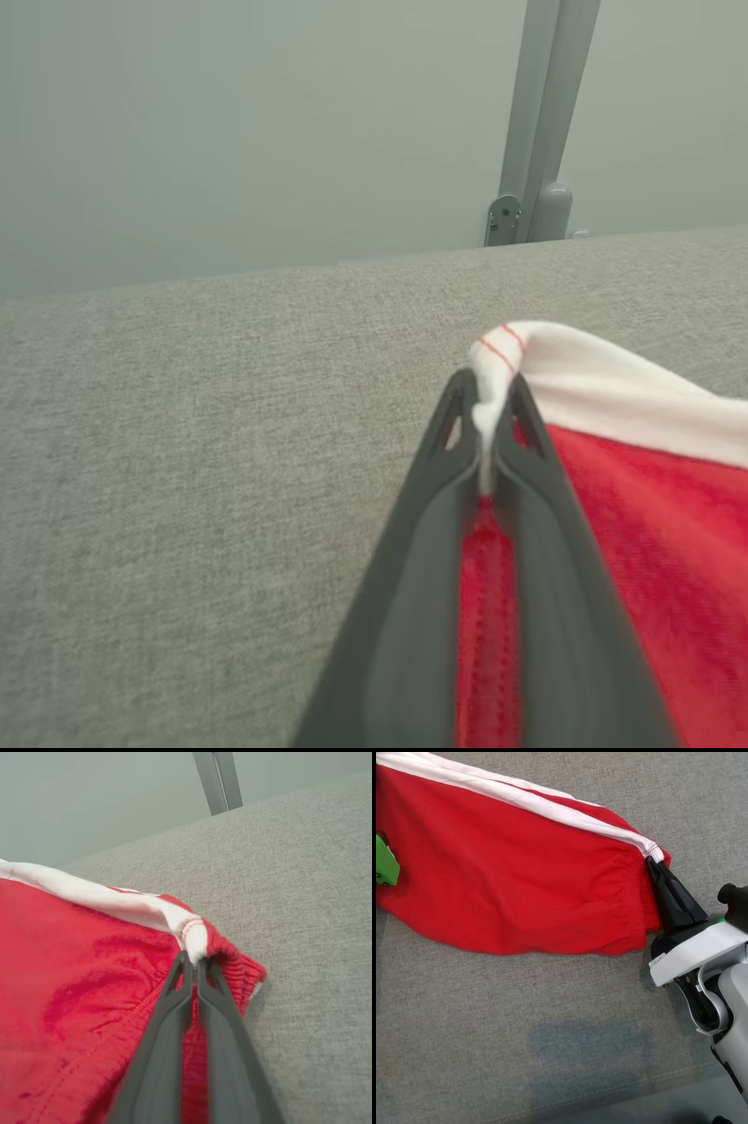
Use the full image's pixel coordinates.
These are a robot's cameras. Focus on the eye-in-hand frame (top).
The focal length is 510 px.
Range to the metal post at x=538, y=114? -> 40.7 cm from the camera.
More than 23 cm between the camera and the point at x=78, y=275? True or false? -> true
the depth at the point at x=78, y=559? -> 12.2 cm.
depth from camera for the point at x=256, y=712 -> Its depth is about 9.8 cm.
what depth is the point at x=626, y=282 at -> 18.9 cm or so.
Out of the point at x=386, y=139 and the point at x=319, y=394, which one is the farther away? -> Looks like the point at x=386, y=139.
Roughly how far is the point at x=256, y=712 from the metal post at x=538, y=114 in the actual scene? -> It's about 45.0 cm.
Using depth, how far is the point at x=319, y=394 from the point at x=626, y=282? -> 12.9 cm or so.
